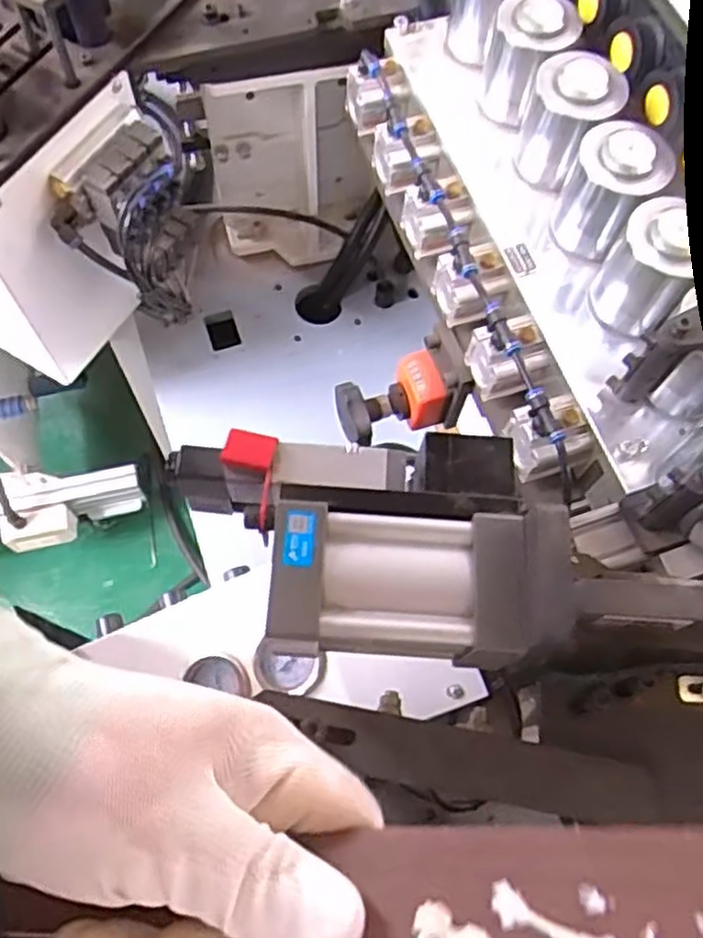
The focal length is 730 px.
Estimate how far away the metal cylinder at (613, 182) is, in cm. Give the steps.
Endpoints: (655, 131), (555, 244)
Real size ≈ 11.2 cm
Size in the image = √((655 − 555)² + (244 − 131)²) = 151 px
Depth = focal length × real size / size in the image = 730 × 11.2 / 151 = 54.1 cm
